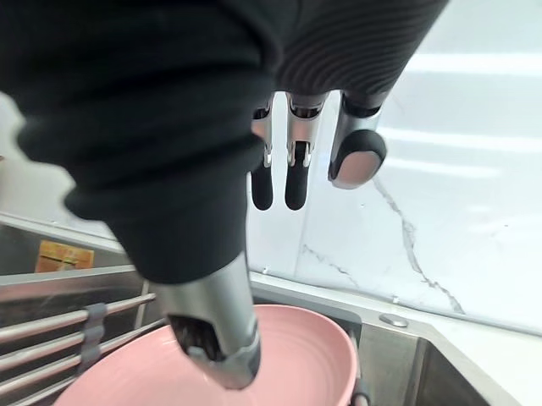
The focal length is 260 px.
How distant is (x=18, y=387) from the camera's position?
0.13m

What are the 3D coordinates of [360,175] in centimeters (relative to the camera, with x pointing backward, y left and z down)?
(-11.1, -4.2, -1.7)

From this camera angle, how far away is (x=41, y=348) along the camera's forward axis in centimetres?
17.2

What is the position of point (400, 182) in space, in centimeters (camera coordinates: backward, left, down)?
(-40.8, -21.8, -5.0)

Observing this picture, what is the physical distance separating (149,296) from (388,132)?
42.6 centimetres

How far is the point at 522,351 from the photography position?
274mm

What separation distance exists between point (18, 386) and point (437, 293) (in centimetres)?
45.5

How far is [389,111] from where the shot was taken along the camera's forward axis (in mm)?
427

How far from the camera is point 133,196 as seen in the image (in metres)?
0.04

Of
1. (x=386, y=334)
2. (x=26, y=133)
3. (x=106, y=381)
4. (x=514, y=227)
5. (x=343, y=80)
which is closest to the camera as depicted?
(x=26, y=133)

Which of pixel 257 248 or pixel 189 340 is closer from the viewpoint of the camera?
pixel 189 340

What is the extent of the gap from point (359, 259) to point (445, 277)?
4.72 inches

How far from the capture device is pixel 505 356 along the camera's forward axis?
9.99 inches

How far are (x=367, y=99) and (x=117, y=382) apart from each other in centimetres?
22.1

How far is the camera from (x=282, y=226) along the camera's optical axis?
442 mm

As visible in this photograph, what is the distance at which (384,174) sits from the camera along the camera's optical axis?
41.5cm

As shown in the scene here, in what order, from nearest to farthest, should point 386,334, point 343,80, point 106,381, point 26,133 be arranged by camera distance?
1. point 26,133
2. point 343,80
3. point 106,381
4. point 386,334

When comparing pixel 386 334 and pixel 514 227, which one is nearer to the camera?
pixel 386 334

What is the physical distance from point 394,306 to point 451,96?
0.34 m

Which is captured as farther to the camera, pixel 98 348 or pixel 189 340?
pixel 98 348

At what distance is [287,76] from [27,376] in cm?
20.3

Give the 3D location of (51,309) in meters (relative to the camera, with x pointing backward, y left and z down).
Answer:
(-0.198, 0.166, 0.074)

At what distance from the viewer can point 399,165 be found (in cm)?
41.2
